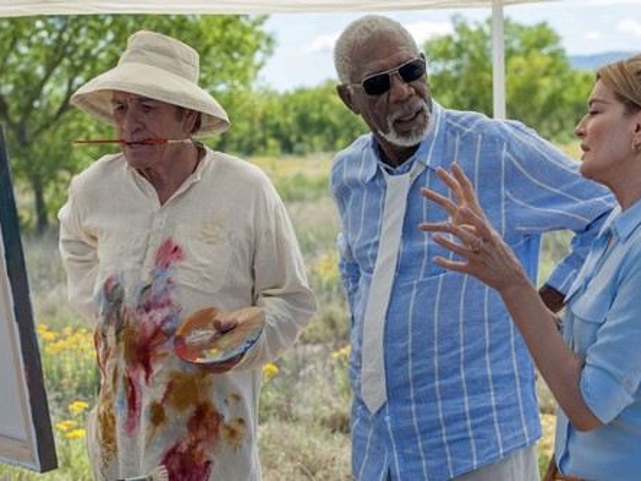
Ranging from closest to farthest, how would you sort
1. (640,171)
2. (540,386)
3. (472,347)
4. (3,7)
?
(640,171)
(472,347)
(3,7)
(540,386)

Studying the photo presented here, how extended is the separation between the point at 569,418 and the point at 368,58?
914 mm

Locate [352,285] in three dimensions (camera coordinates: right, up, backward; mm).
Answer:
(70, -97, -2683)

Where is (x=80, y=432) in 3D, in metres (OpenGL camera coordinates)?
(-0.93, -0.75, -4.83)

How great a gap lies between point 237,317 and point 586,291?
2.66 feet

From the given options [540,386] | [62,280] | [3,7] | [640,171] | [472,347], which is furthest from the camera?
[62,280]

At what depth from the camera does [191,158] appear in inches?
108

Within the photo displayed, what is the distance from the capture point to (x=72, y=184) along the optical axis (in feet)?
9.48

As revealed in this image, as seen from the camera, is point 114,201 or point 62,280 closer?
point 114,201

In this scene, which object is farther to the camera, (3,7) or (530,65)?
(530,65)

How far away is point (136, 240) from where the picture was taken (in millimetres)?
2699

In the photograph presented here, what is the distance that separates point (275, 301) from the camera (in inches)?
106

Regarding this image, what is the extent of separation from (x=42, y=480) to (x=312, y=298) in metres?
2.90

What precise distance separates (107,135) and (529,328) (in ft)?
20.8

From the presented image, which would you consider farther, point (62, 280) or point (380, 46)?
point (62, 280)

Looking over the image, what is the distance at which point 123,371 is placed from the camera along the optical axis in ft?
8.74

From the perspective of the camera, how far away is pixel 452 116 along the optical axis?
253 centimetres

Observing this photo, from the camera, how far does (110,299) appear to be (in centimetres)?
269

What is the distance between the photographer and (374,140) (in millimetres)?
2610

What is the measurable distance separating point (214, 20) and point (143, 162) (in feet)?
18.2

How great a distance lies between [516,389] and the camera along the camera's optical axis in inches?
96.5

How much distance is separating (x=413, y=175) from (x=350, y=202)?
198 mm

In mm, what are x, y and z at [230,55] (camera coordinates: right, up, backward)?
(-598, 1225, -8232)
